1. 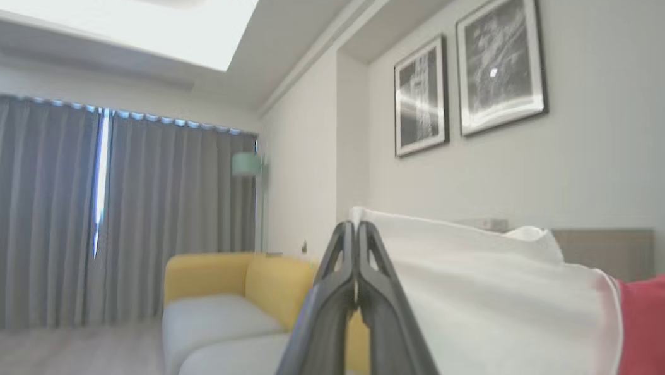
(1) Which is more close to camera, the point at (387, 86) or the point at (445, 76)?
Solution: point at (445, 76)
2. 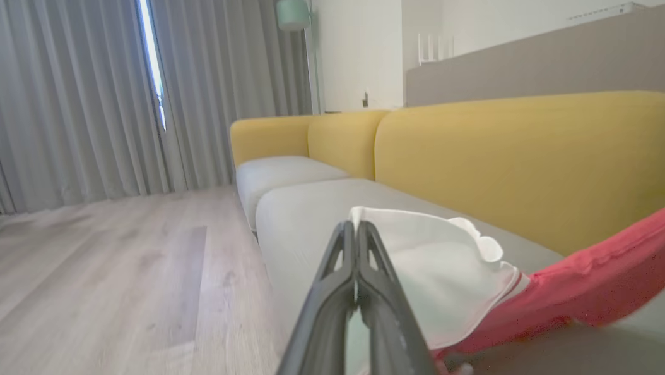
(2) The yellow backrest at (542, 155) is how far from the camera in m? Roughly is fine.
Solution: 0.7
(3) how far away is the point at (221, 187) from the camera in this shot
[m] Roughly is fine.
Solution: 3.2
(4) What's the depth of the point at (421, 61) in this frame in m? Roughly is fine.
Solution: 1.7
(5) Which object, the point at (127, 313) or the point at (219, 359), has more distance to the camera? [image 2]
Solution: point at (127, 313)
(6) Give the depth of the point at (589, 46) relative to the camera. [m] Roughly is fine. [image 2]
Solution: 0.8
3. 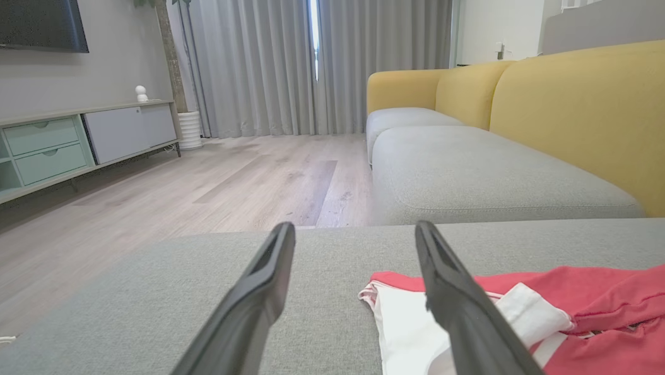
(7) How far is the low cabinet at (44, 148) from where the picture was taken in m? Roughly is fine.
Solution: 1.7
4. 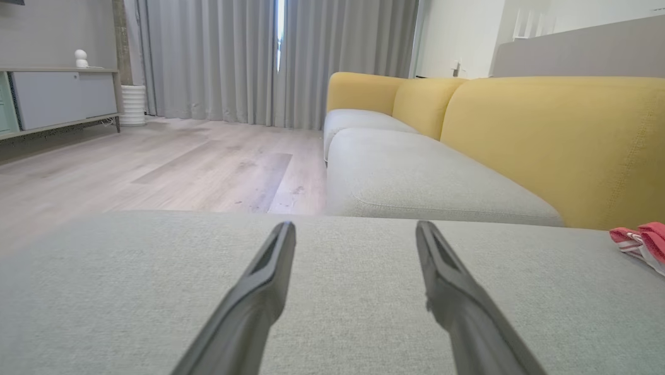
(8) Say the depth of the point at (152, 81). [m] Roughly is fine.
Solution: 3.5
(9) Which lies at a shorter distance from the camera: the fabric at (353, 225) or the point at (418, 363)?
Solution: point at (418, 363)
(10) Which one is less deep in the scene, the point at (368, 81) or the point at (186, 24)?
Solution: point at (368, 81)
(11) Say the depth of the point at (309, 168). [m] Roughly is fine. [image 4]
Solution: 2.1
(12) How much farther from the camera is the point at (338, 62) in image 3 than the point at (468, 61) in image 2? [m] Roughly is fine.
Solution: 2.2
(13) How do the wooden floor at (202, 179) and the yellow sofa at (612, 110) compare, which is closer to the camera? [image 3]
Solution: yellow sofa
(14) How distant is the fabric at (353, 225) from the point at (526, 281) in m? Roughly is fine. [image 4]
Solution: 0.2
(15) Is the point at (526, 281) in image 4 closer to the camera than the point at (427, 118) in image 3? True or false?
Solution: True.
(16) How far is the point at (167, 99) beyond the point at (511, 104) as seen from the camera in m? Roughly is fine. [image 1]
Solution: 2.1
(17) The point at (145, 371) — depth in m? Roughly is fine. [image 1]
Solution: 1.9
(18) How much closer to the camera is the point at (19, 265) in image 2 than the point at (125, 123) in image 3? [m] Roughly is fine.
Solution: 0.6
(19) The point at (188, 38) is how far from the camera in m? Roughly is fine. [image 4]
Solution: 3.4
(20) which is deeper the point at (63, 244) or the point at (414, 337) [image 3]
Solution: point at (63, 244)
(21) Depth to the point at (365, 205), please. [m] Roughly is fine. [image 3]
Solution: 1.5
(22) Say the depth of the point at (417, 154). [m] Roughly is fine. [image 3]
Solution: 1.0
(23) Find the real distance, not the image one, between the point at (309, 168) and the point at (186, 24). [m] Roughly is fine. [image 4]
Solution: 2.5
